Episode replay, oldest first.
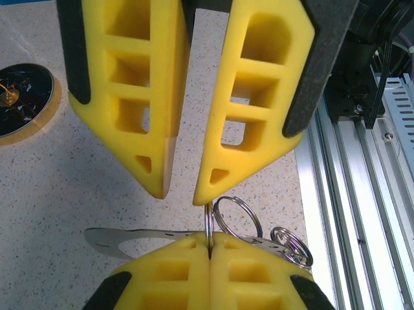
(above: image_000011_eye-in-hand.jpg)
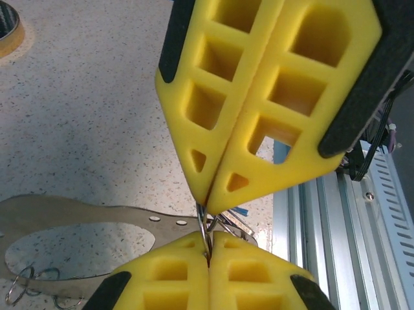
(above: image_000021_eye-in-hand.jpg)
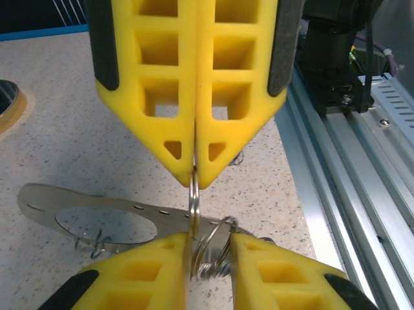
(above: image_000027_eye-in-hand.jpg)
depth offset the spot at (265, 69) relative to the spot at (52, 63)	-41.8 centimeters
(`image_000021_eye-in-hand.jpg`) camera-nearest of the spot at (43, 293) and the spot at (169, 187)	The spot at (43, 293)
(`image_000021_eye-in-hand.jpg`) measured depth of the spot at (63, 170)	24.9 centimeters
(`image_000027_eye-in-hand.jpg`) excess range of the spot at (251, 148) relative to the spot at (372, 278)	9.3 centimeters
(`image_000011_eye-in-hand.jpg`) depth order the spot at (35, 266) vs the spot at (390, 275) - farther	The spot at (35, 266)
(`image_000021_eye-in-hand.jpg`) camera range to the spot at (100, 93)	32.3 centimeters
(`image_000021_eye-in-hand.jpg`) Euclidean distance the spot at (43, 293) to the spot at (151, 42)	37.2 centimeters
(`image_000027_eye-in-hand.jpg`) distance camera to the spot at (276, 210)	23.8 centimeters
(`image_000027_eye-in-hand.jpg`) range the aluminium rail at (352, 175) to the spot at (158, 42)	25.6 centimeters
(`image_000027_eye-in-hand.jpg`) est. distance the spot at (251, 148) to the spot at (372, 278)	16.3 centimeters
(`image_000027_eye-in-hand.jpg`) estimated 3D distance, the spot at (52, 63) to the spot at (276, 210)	49.9 centimeters
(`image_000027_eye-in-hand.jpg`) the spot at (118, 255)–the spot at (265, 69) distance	6.6 centimeters
